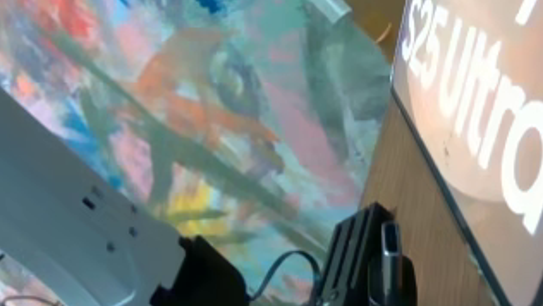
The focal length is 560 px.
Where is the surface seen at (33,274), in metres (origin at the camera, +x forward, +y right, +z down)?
(0.312, -0.120, 0.063)

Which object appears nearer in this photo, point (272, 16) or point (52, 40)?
point (272, 16)

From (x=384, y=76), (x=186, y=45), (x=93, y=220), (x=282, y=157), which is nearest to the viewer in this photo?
(x=93, y=220)

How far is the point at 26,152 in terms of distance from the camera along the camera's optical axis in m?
0.314

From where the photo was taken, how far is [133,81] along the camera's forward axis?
108.7 cm

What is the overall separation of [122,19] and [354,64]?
15.70 inches

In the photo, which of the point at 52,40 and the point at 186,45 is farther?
the point at 52,40

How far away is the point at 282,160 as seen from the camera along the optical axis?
42.97 inches

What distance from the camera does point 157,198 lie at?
130.8 centimetres

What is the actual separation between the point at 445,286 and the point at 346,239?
0.497ft

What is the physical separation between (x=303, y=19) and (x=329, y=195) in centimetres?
37.4

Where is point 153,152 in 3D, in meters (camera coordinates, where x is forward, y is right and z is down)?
(1.204, -0.232, 0.000)

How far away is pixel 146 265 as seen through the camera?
0.346 meters

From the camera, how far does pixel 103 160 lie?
127.5 centimetres

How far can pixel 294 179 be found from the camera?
43.93 inches

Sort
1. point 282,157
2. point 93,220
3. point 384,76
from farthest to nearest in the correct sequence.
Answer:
point 282,157 → point 384,76 → point 93,220

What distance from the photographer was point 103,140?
123.0cm

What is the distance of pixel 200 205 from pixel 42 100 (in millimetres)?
373

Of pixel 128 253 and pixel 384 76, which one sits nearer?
pixel 128 253

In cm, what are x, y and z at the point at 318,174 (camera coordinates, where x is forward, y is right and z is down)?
(108.1, 9.5, 4.2)

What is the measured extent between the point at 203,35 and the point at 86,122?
0.379 meters

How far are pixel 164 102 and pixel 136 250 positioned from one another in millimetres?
777

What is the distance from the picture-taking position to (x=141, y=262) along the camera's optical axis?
345 millimetres
